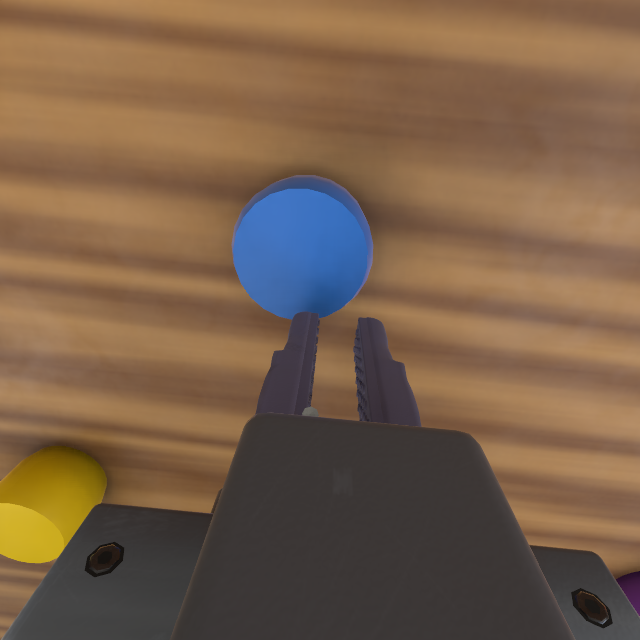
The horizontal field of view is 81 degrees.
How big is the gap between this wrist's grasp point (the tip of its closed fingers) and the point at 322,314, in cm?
1.6

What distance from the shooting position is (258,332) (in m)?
0.245

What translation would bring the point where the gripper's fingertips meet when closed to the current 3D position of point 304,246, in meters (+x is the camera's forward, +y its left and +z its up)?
(-0.001, 0.015, 0.038)

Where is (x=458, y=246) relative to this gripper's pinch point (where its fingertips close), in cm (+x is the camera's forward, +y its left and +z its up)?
(4.8, -7.3, 4.8)

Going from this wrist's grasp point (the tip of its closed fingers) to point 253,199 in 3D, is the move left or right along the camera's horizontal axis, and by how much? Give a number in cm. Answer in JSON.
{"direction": "left", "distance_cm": 3.7}

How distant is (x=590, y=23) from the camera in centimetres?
17.2

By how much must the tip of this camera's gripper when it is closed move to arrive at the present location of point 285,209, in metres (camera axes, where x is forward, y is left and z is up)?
(-0.007, 0.022, 0.053)

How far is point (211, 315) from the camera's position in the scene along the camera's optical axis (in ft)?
0.792

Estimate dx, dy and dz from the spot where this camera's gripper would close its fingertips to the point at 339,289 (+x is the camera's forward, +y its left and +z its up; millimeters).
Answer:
(6, -2, 20)

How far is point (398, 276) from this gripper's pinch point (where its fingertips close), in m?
0.076

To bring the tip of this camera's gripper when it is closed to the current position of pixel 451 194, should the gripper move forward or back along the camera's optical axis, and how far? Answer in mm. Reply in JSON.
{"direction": "forward", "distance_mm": 37}

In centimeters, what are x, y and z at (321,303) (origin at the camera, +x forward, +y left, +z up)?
(17.8, -0.1, 0.8)

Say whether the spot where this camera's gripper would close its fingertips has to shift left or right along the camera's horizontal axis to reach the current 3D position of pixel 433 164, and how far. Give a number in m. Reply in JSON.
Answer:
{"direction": "right", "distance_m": 0.053}

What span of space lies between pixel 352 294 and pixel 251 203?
0.061 meters

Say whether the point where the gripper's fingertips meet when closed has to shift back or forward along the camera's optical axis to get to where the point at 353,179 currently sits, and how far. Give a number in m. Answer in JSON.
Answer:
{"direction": "forward", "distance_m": 0.036}

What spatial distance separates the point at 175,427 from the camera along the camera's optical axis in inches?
11.05

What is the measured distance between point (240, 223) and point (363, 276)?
0.060m

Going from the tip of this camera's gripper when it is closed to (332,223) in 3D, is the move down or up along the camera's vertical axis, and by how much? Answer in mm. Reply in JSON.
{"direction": "up", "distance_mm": 47}

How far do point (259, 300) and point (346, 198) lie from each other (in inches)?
2.43

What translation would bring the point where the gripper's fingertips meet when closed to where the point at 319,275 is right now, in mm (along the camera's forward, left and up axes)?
(4, 8, 26)
